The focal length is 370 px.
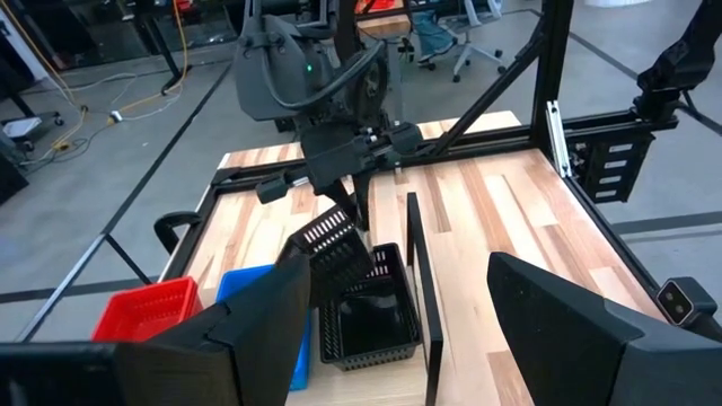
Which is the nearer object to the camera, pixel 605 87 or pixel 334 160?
pixel 334 160

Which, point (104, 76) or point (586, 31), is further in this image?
point (104, 76)

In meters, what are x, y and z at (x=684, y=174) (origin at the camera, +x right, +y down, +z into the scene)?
(1.621, -0.164, 1.833)

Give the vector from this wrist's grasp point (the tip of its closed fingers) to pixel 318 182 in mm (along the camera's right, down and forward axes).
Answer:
(-54, -43, 243)

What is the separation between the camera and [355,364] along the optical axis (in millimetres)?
413

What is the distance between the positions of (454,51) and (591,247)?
133.04 inches

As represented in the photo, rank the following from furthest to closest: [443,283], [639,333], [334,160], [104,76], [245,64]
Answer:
[104,76] > [443,283] > [334,160] > [245,64] > [639,333]

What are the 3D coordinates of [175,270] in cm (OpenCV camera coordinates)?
(-34.3, 11.5, 65.9)

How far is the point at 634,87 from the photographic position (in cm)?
257.4

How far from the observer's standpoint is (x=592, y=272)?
0.532m

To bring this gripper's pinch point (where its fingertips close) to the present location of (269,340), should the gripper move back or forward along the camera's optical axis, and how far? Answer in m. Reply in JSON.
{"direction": "back", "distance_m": 0.036}

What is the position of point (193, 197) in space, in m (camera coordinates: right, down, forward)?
(-1.117, -0.056, 2.376)

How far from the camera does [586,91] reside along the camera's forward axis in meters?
2.639

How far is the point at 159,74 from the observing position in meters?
4.613

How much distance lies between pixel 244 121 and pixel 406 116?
145.7cm

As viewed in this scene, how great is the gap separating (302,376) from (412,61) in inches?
139.84

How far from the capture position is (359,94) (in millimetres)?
330

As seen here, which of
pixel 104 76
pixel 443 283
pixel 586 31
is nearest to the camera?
pixel 443 283

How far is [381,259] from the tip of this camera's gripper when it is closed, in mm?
403

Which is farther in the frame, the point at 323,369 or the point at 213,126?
the point at 213,126

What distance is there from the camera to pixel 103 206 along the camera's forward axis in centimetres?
246.8

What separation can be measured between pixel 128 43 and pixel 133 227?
3670 millimetres

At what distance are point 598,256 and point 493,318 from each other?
0.201 meters

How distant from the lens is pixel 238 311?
69 mm

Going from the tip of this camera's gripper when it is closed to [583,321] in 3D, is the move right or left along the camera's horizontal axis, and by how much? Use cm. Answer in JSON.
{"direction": "right", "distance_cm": 3.0}

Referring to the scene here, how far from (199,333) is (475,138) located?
0.832 meters

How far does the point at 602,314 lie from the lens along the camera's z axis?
6.7 centimetres
